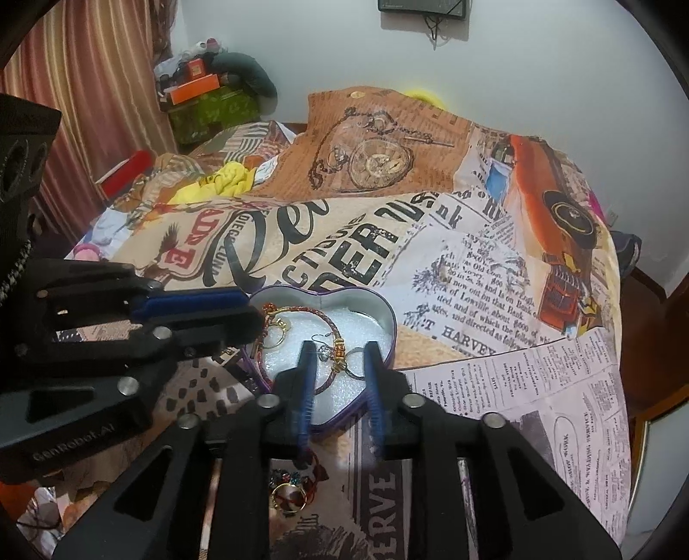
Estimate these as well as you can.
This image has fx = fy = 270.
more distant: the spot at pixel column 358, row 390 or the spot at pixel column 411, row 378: The spot at pixel column 411, row 378
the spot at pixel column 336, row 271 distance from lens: 23.9 centimetres
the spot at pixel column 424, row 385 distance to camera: 16.6 centimetres
